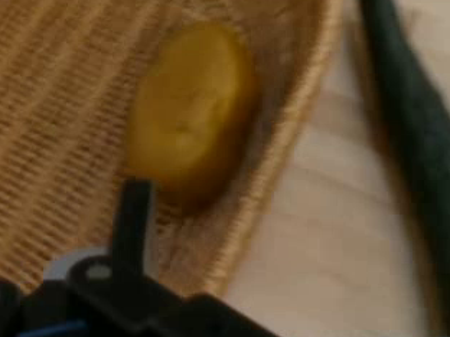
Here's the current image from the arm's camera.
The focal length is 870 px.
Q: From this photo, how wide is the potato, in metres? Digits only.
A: 0.055
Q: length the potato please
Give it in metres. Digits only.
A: 0.090
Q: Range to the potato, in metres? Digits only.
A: 0.397
